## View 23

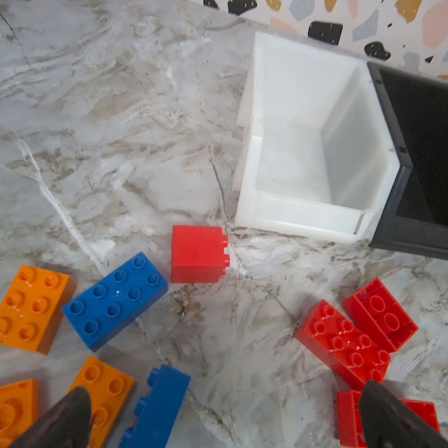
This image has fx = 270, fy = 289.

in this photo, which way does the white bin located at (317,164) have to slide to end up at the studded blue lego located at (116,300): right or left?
Left

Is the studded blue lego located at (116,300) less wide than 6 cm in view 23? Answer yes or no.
Yes

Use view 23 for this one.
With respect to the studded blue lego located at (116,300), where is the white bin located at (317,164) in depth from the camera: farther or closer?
Farther

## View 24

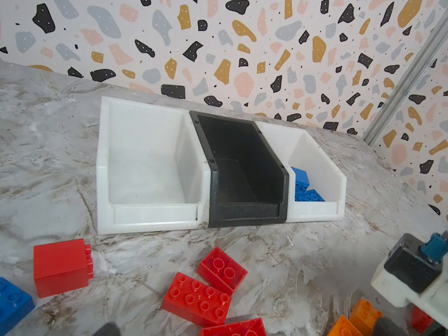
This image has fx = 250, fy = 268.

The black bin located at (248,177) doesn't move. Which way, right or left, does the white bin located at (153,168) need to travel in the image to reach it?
Right

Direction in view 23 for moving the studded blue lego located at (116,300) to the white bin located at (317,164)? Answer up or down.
Up

